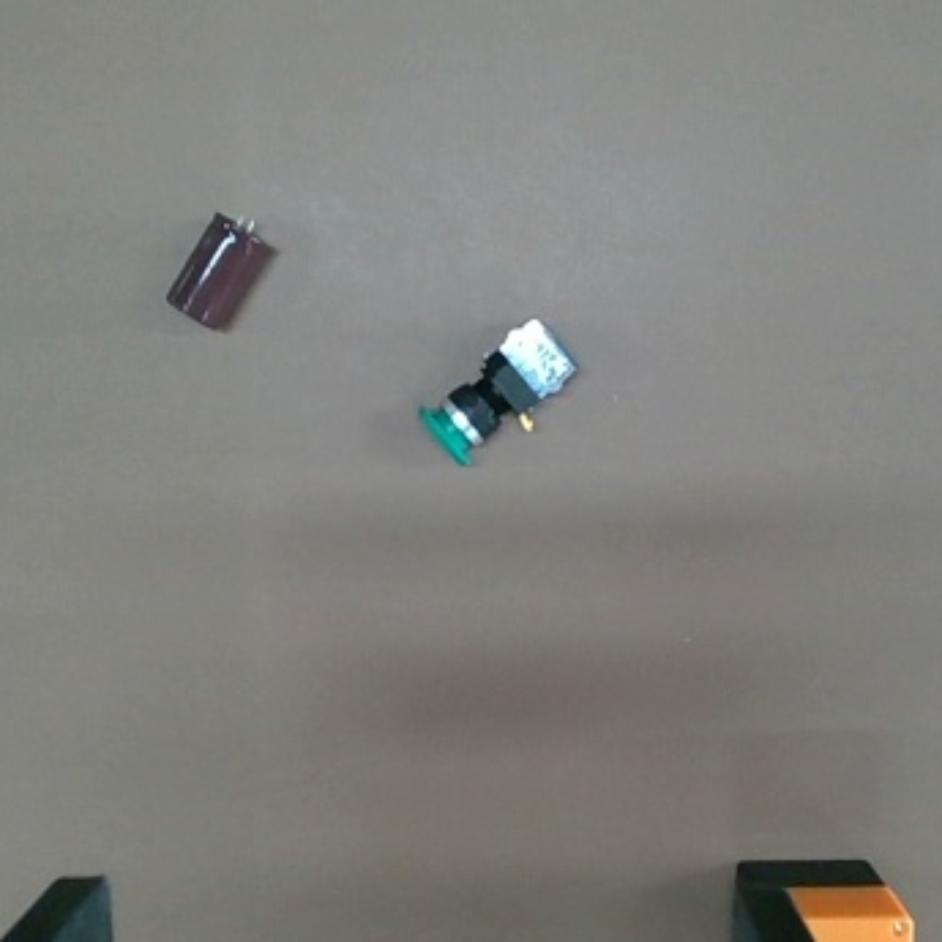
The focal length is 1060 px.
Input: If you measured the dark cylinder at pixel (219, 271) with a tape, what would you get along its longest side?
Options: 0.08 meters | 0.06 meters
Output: 0.06 meters
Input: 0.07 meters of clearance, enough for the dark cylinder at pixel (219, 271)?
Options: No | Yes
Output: Yes
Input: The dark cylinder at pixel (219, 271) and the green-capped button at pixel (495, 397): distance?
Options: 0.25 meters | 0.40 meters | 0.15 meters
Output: 0.15 meters
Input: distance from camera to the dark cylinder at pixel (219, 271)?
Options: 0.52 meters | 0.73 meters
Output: 0.52 meters
